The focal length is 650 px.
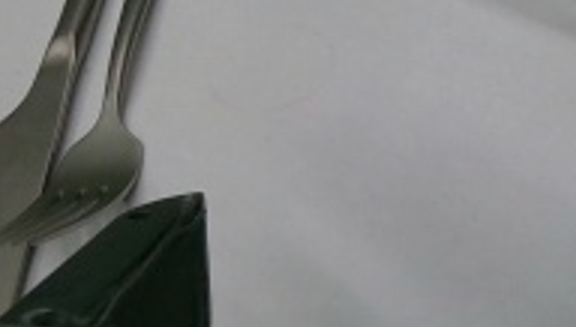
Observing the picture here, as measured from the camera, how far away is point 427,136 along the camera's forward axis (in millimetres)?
170

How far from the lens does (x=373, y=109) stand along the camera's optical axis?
18.1 cm

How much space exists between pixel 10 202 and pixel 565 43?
15.9 centimetres

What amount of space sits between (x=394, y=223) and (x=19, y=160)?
0.346ft

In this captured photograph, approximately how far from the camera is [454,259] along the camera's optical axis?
145 millimetres

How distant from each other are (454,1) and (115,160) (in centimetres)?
11.3

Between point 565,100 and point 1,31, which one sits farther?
point 1,31

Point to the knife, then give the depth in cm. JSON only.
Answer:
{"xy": [28, 151], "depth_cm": 19.3}

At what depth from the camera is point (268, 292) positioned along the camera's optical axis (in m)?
0.150

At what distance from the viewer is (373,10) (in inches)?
8.27

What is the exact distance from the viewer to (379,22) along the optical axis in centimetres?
20.5

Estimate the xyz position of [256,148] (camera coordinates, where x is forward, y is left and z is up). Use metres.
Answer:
(0.181, 0.008, 0.004)

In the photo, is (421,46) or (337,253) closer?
(337,253)

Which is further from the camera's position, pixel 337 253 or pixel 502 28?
pixel 502 28

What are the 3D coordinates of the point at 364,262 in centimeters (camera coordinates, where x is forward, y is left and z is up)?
(15.0, -1.8, -2.3)

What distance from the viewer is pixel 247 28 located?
216 millimetres

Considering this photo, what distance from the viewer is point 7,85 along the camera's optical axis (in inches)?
8.69

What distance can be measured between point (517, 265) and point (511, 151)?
34mm
